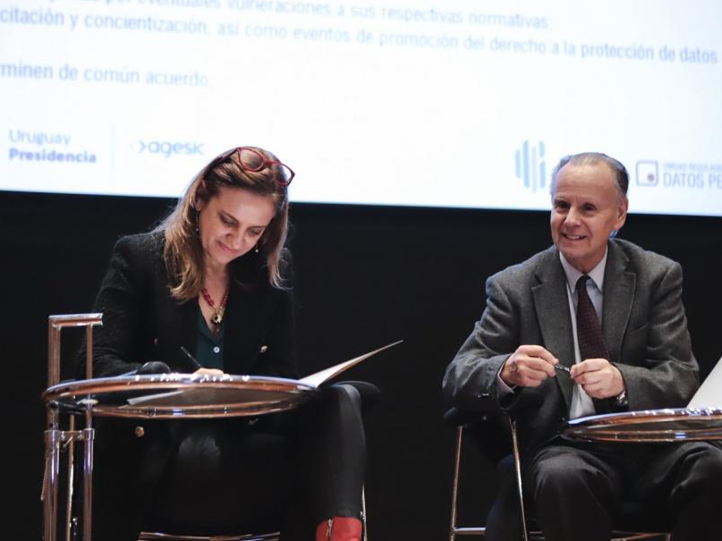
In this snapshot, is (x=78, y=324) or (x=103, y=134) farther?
(x=103, y=134)

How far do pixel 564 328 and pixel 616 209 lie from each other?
422 mm

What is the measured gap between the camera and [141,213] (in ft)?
25.2

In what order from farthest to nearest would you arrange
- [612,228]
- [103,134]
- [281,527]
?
[103,134]
[612,228]
[281,527]

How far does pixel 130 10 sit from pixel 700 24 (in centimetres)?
228

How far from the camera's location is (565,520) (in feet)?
16.4

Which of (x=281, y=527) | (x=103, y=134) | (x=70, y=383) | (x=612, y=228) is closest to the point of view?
(x=70, y=383)

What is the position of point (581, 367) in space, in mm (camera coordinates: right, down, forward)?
(527, 230, 5136)

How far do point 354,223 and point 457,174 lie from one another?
0.44 metres

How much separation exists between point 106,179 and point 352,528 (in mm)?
3195

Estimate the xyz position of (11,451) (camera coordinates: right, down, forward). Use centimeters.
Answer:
(-122, 63, 752)

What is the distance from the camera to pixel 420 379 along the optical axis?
26.8 feet

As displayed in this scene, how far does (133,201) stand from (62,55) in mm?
599

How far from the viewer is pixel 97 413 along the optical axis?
14.6 ft

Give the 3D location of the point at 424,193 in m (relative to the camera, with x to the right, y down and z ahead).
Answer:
(0.23, -0.28, 7.80)

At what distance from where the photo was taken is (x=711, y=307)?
28.1 feet

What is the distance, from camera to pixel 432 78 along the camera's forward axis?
25.9 ft

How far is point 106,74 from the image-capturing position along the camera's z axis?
7400 millimetres

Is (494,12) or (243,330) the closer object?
(243,330)

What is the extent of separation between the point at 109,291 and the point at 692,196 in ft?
11.0

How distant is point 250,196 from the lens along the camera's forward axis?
5368mm

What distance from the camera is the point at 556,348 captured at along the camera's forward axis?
5804 millimetres

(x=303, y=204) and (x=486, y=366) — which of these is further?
(x=303, y=204)
